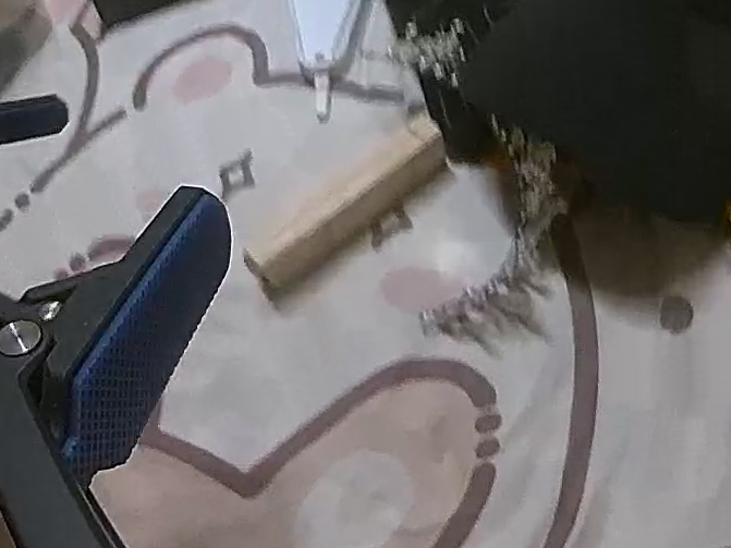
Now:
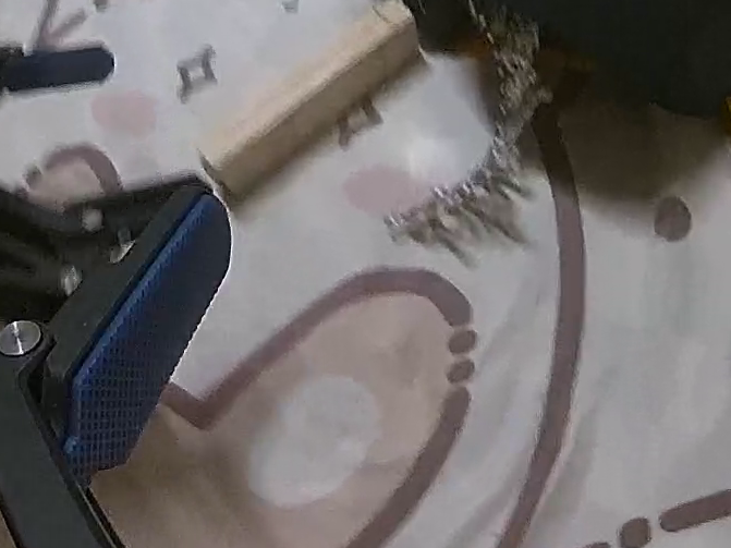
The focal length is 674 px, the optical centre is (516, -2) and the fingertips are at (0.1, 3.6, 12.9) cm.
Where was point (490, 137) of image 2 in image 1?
[512, 241]
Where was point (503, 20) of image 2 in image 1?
[522, 134]
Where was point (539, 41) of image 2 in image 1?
[556, 157]
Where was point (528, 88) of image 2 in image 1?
[546, 198]
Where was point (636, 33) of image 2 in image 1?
[643, 154]
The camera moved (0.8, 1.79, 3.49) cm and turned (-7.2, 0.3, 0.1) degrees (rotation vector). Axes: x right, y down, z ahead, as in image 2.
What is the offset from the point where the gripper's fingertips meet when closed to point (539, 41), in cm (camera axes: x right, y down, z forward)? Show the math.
In image 1: (556, 157)
Lens distortion: too large to triangulate
Depth ≈ 33.8 cm
Right of the camera = (x − centre x) × depth ÷ focal length = (539 − 516) × 33.8 ÷ 674 = 1.2 cm
Down from the camera = (y − centre y) × depth ÷ focal length = (41 − (-2)) × 33.8 ÷ 674 = 2.2 cm
Offset = (right, down, depth) − fingertips = (1.2, 2.2, 33.8) − (0.1, 3.6, 12.9) = (1.1, -1.4, 20.9) cm
Between the fingers? no
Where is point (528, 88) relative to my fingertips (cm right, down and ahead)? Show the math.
In image 1: (546, 198)
Lens distortion: too large to triangulate
Depth ≈ 31.5 cm
Right of the camera = (x − centre x) × depth ÷ focal length = (528 − 516) × 31.5 ÷ 674 = 0.6 cm
Down from the camera = (y − centre y) × depth ÷ focal length = (88 − (-2)) × 31.5 ÷ 674 = 4.2 cm
Offset = (right, down, depth) − fingertips = (0.6, 4.2, 31.5) − (0.1, 3.6, 12.9) = (0.5, 0.6, 18.6) cm
Between the fingers? no
